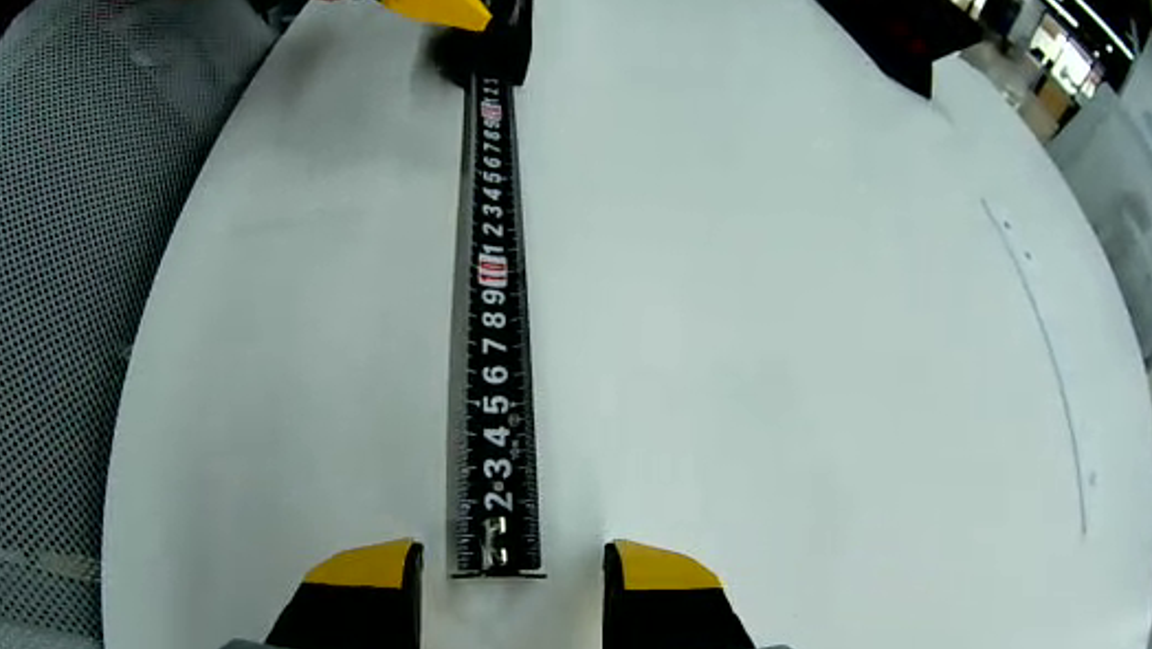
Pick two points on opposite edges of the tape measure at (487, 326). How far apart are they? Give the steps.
Physical span ≈ 2.5 cm
Edge pixels: (456, 328), (528, 324)
Span in pixels = √((528 − 456)² + (328 − 324)²) = 72 px
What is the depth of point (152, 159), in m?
0.20
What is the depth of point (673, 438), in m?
0.15
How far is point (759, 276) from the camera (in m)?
0.18
